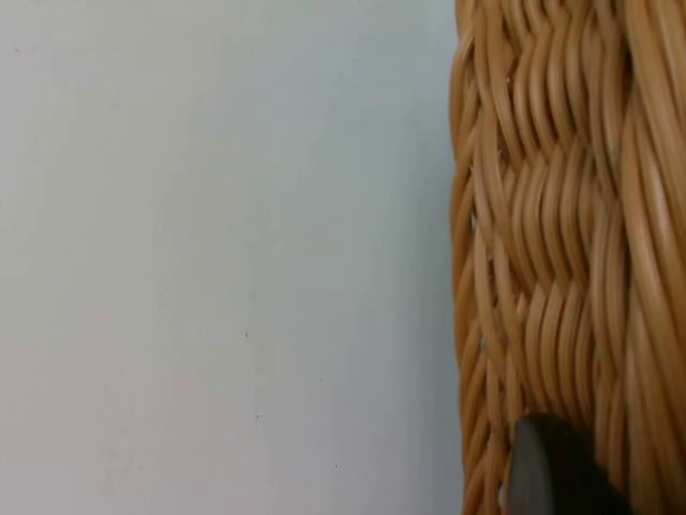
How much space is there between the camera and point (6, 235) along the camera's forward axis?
20.7 cm

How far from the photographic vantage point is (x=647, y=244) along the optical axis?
94 millimetres

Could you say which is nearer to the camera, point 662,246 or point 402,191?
point 662,246

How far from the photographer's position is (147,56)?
0.241m

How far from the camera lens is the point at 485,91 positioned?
5.15 inches

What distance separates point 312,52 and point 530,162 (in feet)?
0.605

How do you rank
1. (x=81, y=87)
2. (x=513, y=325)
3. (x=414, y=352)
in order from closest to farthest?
(x=513, y=325)
(x=81, y=87)
(x=414, y=352)

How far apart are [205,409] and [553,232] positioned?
0.533 ft

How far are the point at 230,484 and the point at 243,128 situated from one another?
0.136m

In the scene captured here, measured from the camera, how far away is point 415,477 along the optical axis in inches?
11.61

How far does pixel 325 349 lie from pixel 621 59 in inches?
7.51

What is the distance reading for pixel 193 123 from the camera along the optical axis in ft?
0.816

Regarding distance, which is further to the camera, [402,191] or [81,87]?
[402,191]

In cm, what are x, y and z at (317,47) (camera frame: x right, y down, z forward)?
(-1.3, -9.6, 28.7)

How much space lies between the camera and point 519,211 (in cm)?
12.4

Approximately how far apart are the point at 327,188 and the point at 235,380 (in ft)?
0.297

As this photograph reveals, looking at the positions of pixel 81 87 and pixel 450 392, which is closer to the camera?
pixel 81 87

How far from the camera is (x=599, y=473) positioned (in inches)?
3.63

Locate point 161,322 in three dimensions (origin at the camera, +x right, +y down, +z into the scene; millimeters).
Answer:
(-66, 19, 234)

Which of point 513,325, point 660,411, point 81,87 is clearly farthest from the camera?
point 81,87

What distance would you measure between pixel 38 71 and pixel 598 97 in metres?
0.185

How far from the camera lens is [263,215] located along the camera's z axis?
0.262m

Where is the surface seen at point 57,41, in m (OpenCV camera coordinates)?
(-0.097, -0.076, 0.223)
